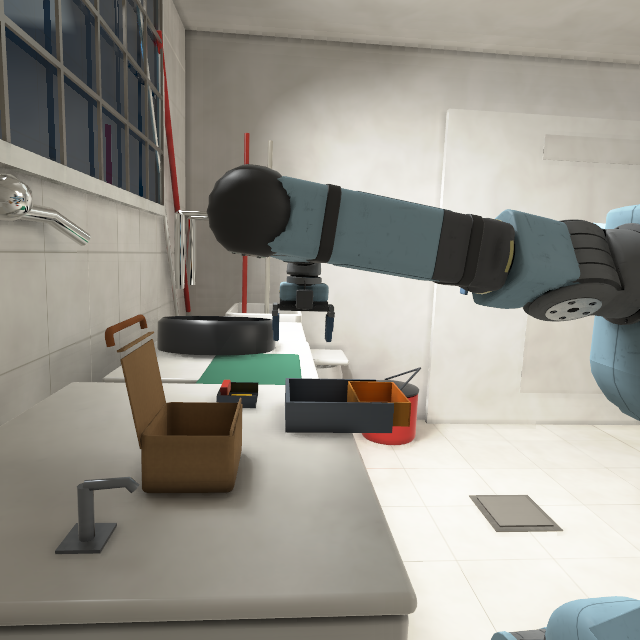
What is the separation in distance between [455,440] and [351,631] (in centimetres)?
293.8

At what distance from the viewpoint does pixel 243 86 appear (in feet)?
10.317

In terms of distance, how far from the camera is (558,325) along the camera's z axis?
3467 mm

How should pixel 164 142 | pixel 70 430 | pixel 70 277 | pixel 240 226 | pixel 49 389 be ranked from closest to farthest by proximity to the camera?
pixel 240 226
pixel 70 430
pixel 49 389
pixel 70 277
pixel 164 142

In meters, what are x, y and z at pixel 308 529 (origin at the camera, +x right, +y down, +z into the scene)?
(-0.013, 0.244, 0.543)

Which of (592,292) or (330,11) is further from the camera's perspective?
(330,11)

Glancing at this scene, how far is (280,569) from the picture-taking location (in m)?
0.472

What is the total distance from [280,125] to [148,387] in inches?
114.75

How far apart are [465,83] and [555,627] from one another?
3377mm

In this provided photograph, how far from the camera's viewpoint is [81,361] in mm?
1597

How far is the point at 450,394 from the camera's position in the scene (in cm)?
348.0

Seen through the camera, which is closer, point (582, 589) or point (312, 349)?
point (582, 589)

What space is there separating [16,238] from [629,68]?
4010 mm

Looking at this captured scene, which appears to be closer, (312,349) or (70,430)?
(70,430)

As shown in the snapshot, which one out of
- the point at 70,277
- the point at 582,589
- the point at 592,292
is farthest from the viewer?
the point at 582,589

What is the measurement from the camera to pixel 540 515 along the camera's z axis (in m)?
2.250

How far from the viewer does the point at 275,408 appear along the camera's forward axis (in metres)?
0.964

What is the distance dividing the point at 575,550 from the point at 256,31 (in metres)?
3.427

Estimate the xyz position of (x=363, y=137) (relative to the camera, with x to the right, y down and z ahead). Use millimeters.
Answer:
(304, -1275, 3253)

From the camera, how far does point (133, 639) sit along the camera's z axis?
0.427 meters

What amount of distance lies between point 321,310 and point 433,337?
103.62 inches

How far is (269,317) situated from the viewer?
8.674ft

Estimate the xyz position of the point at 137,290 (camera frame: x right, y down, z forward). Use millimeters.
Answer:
(-861, -139, 2198)
